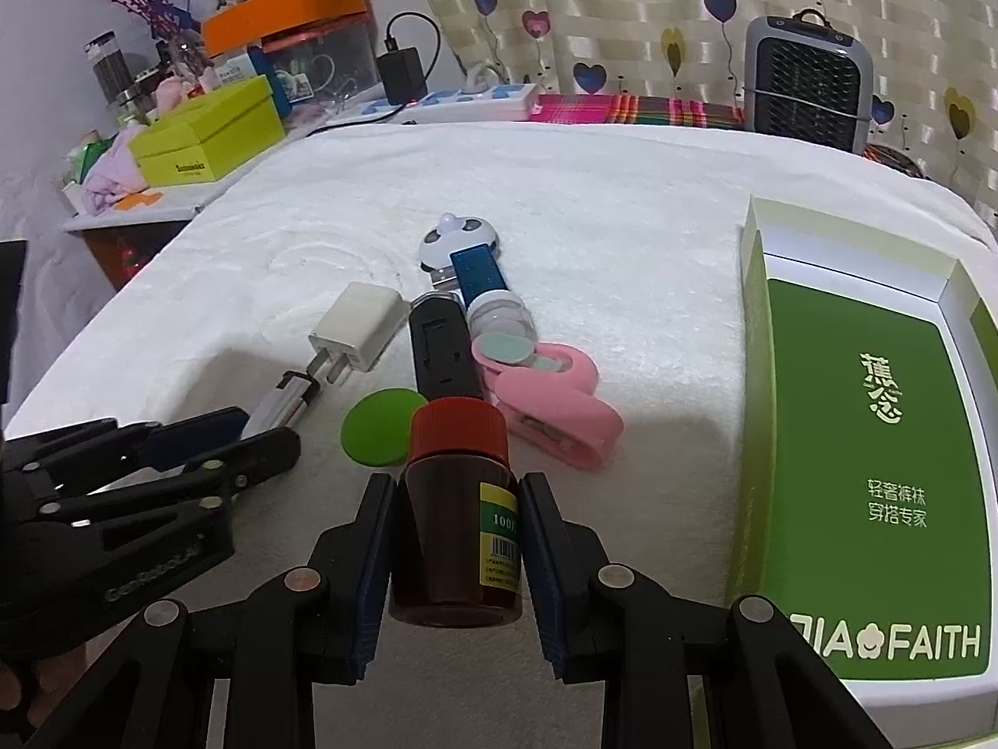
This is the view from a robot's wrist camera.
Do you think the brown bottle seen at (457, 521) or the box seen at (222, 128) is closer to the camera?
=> the brown bottle
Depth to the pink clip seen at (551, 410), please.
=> 0.160m
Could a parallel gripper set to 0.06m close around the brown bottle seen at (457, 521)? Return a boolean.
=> true
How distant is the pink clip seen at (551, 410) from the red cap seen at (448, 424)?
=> 0.057m
